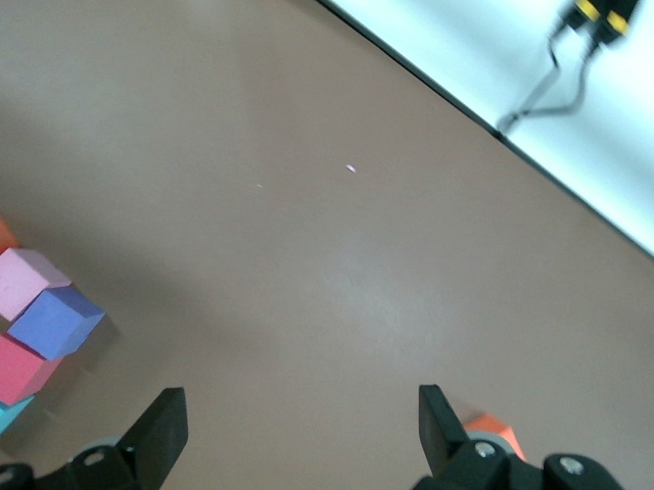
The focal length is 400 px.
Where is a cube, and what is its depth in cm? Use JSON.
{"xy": [57, 322], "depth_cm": 46.3}
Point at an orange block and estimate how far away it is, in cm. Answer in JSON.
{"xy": [486, 423], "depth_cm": 56.5}
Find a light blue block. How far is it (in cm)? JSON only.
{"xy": [16, 408], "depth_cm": 48.3}
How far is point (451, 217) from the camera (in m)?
0.605
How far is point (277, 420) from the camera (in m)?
0.545
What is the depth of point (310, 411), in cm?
55.2
